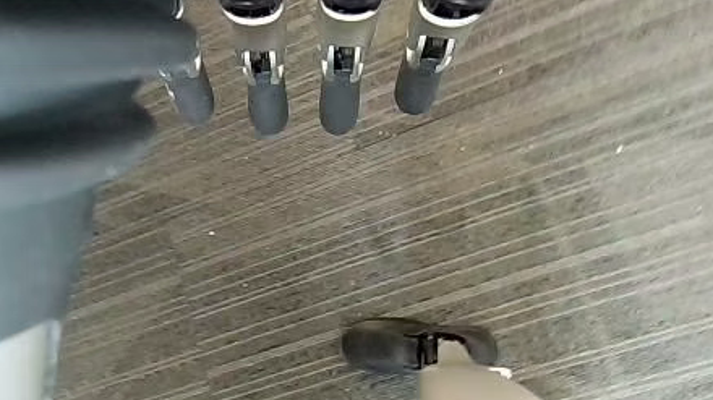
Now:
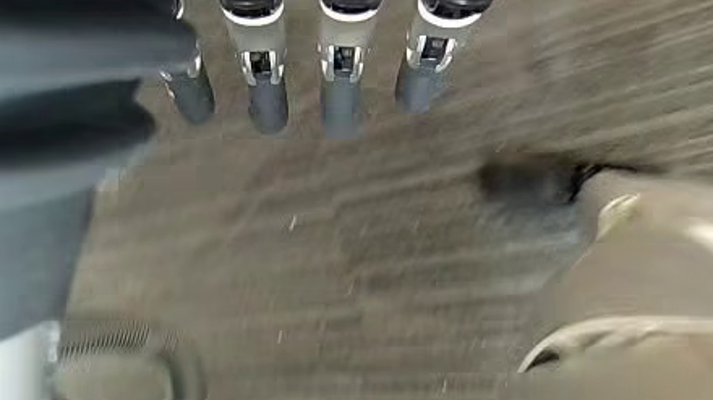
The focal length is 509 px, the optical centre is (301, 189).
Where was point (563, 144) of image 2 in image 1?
[408, 310]
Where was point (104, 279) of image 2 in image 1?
out of view
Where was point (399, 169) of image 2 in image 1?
[269, 340]
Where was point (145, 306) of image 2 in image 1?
out of view
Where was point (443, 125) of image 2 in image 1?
[305, 296]
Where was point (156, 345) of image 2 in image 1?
out of view
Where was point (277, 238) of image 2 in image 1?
out of view
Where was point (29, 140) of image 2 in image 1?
on the gripper
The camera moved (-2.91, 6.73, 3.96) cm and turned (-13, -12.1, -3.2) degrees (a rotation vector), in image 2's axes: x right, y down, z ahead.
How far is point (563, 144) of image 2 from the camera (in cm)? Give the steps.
Same point in image 1: (408, 310)
Lens distortion: small
Corrected for the turn = (408, 310) rotated by (13, 12.1, 3.2) degrees = (518, 205)
Shift in y = 205 − 144 = 61 px
Pixels from centre = 205 − 189 = 16 px
Depth = (focal length × move down − pixels from centre × move ahead) / shift = (509 × 6.73 − 16 × 3.96) / 61 = (3425.57 − 63.36) / 61 = 3362.21 / 61 = 55.1 cm
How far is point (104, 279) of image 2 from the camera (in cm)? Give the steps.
Same point in image 1: out of view, so can't triangulate
Estimated depth ≈ 85.3 cm
